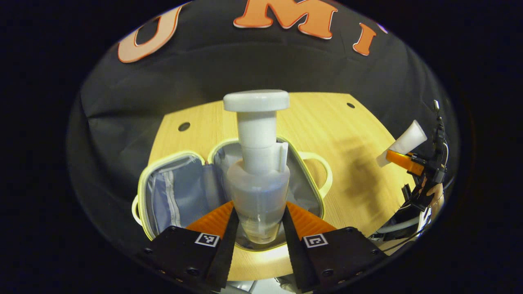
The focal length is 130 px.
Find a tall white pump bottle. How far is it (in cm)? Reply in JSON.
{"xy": [258, 174], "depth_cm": 8.6}
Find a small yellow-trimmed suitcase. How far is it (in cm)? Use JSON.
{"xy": [182, 184], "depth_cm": 29.8}
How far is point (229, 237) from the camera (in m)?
0.076
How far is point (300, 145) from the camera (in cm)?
43.3
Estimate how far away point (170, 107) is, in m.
0.470
